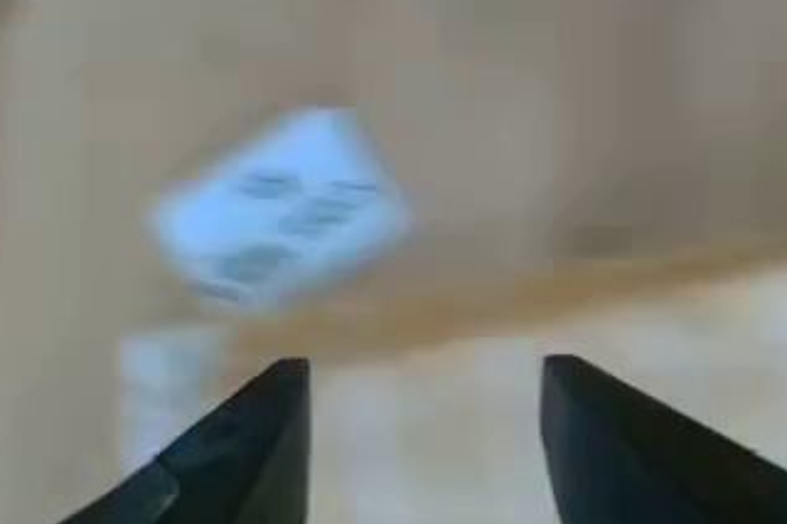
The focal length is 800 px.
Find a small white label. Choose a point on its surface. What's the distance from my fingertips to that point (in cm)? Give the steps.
Where the fingertips would meet: pixel (429, 406), depth ≈ 10.9 cm
Small white label: pixel (293, 215), depth ≈ 18.8 cm
Ahead = object depth - fingertip depth = 18.8 - 10.9 = 7.9 cm
Right of the fingertips ≈ -2.4 cm
Down from the fingertips ≈ -3.1 cm
Distance = sqrt(ahead^2 + right^2 + down^2) = sqrt(7.9^2 + (-2.4)^2 + (-3.1)^2) = 8.8 cm
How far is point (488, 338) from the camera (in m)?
0.180
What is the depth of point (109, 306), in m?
0.188
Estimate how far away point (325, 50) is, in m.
0.194
